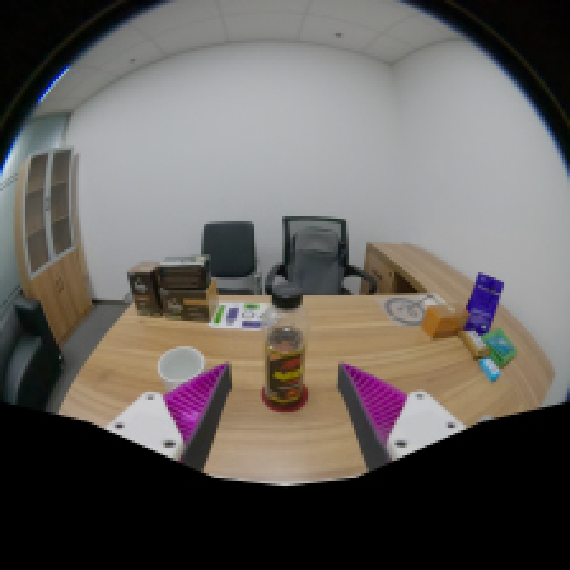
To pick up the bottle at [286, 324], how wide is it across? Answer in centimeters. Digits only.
5.2
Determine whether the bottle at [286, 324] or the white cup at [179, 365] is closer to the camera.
bottle
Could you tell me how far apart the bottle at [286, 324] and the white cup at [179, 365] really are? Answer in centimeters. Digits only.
24.3
